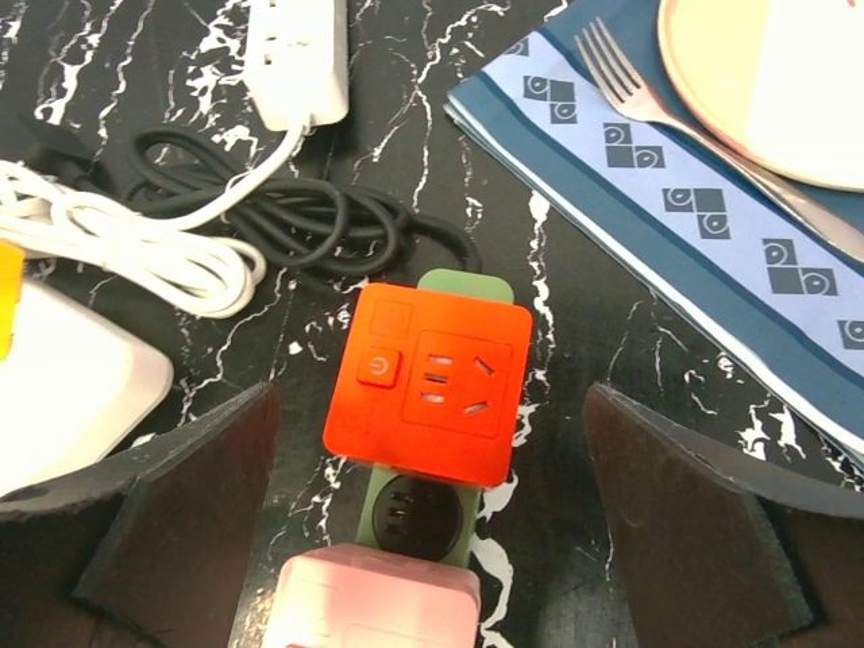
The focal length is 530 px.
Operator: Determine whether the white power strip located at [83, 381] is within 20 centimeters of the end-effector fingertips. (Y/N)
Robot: Y
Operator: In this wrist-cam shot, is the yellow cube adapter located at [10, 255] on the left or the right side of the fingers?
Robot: left
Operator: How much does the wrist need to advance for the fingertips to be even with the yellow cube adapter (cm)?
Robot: 10.8 centimeters
